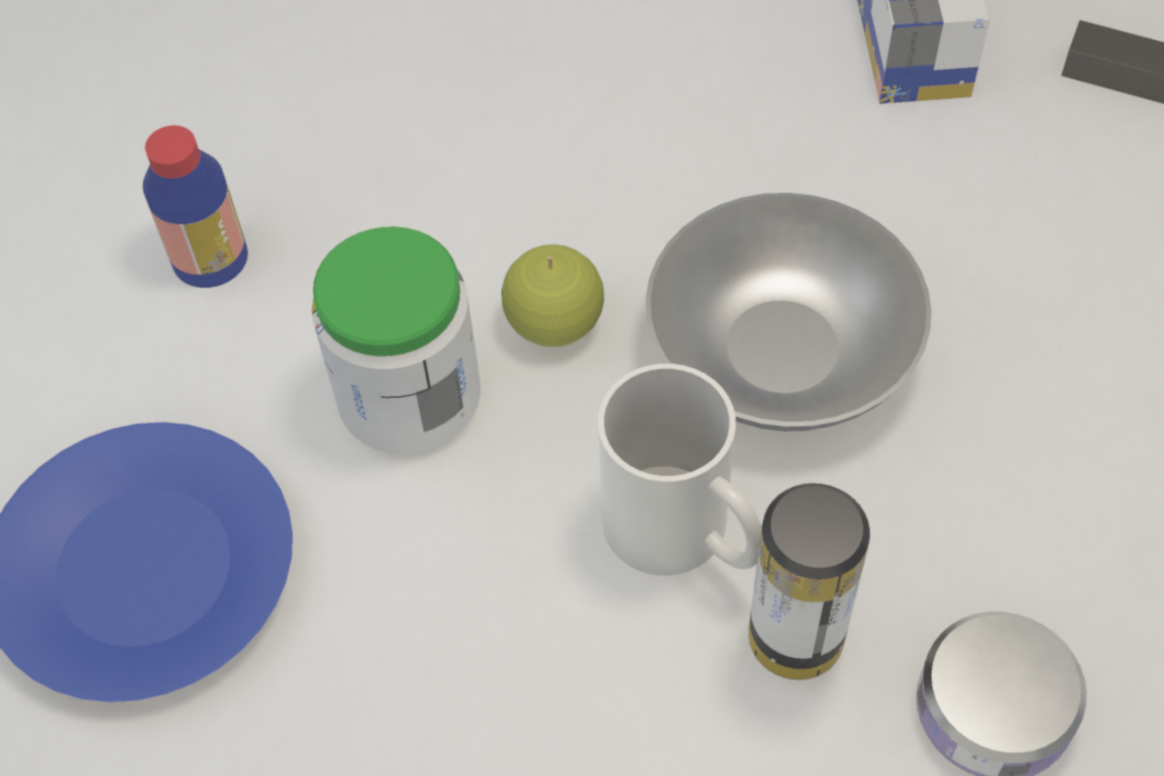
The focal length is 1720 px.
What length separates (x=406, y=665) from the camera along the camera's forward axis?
3.133 ft

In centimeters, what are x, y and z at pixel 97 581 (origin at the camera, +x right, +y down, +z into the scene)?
(-27.6, 11.0, 98.4)

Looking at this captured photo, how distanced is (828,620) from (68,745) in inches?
16.36

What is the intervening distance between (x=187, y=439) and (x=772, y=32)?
1.620ft

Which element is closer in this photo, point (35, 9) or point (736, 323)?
point (736, 323)

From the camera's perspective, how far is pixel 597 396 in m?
1.045

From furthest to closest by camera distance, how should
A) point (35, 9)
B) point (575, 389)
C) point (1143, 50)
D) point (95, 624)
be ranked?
point (35, 9) → point (1143, 50) → point (575, 389) → point (95, 624)

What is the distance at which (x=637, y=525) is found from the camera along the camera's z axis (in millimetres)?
936

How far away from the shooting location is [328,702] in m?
0.945

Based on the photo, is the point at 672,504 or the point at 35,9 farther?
the point at 35,9

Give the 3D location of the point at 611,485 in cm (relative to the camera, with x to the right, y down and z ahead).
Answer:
(1.6, 5.2, 92.2)

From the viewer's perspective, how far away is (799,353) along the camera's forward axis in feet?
3.453

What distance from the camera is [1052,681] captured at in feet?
2.960

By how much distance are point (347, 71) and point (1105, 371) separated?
543 millimetres

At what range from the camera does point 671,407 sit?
3.139ft

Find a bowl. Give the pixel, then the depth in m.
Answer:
[790,308], 1.071 m

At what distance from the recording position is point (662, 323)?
1035 millimetres

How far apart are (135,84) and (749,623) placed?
0.580 metres
